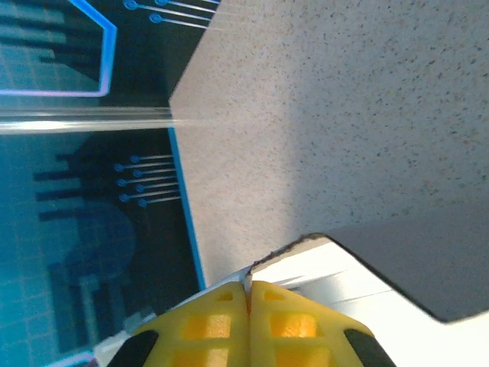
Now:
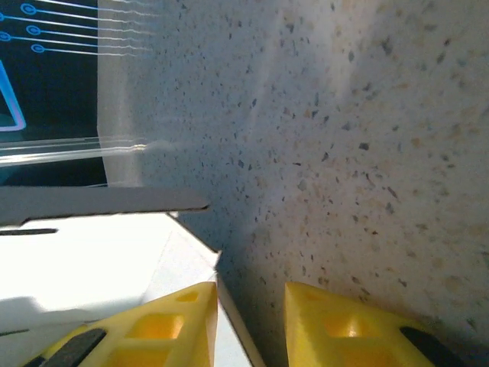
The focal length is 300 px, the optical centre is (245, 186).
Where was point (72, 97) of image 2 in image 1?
[162, 68]
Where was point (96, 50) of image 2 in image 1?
[208, 24]
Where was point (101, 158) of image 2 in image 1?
[166, 129]
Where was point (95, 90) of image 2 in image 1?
[186, 63]
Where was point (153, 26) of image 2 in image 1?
[406, 33]
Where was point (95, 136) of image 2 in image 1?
[165, 107]
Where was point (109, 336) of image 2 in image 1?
on the gripper
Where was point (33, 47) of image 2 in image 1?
[151, 16]
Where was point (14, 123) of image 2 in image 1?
[97, 89]
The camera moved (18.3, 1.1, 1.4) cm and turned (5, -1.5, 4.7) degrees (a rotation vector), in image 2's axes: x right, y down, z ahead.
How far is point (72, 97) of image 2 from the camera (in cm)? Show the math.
In image 1: (162, 68)
Lens distortion: small
Without the rotation = (162, 68) rotated by (-5, 1.5, -4.7) degrees = (165, 105)
Disparity in x = 165 - 72 = 93 px
Pixels from centre = 165 - 245 = -80 px
Depth = (focal length * move right - pixels from centre * move ahead) / disparity = (300 * 18.3 - (-80) * 1.4) / 93 = (5490 - (-112)) / 93 = 5602 / 93 = 60.2 cm
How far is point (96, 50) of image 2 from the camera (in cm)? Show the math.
In image 1: (208, 24)
Lens distortion: small
Without the rotation = (208, 24) rotated by (-5, 1.5, -4.7) degrees = (206, 60)
Disparity in x = 206 - 96 = 110 px
Pixels from centre = 206 - 245 = -39 px
Depth = (focal length * move right - pixels from centre * move ahead) / disparity = (300 * 18.3 - (-39) * 1.4) / 110 = (5490 - (-54.6)) / 110 = 5544.6 / 110 = 50.4 cm
